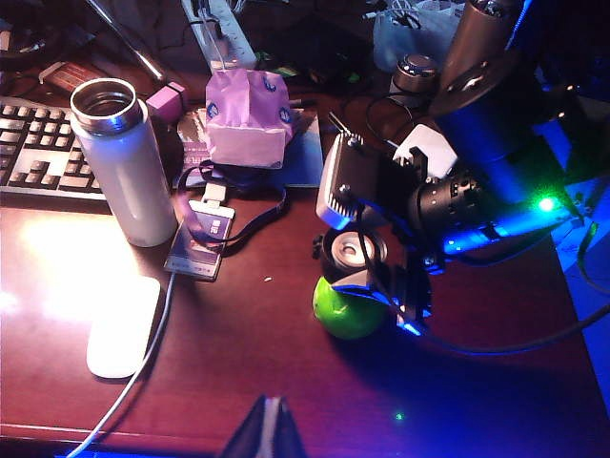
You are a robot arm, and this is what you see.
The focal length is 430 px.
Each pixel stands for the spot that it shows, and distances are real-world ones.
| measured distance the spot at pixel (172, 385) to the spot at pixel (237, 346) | 7.5 cm. |
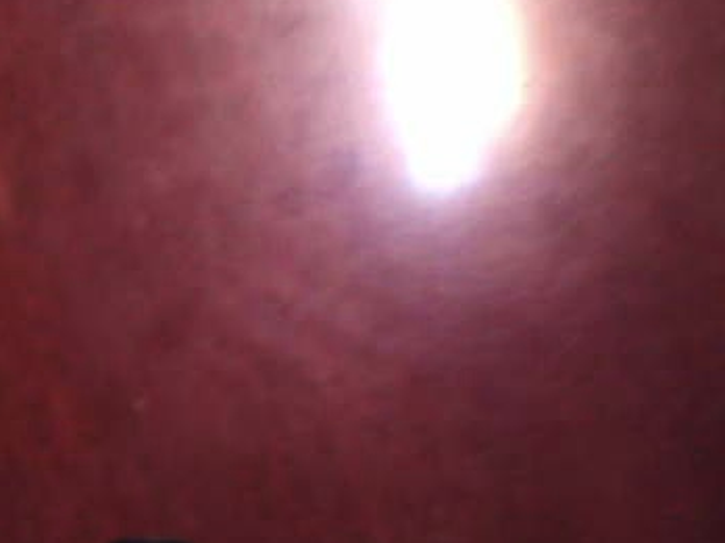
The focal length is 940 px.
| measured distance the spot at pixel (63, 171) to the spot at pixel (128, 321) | 3.3 cm. |
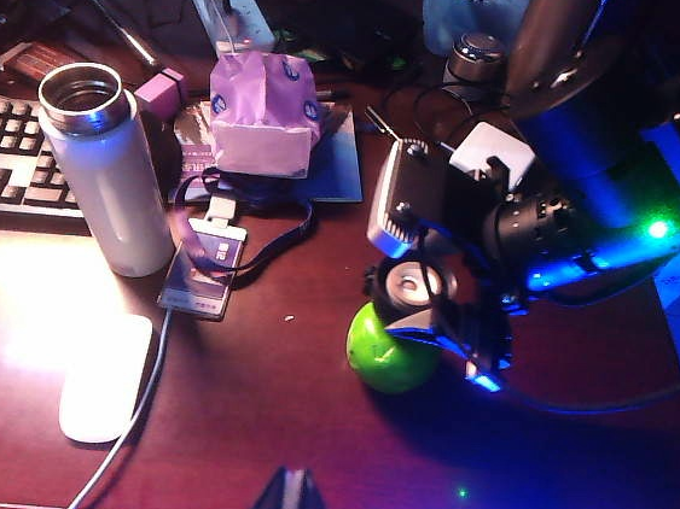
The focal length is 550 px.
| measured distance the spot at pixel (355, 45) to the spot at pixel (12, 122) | 41.1 cm. |
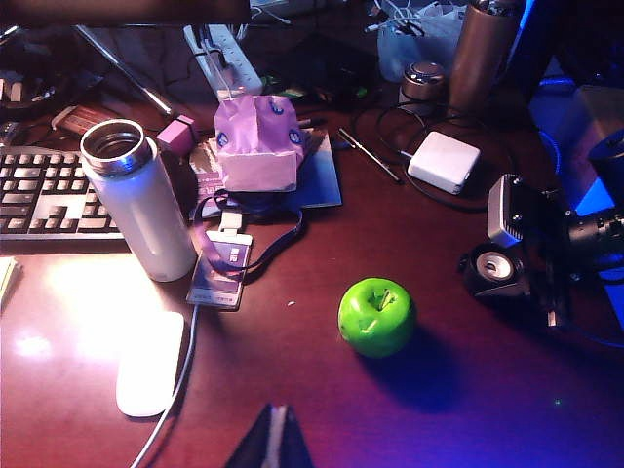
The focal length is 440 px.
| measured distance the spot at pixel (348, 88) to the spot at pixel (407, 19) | 14.2 cm. |
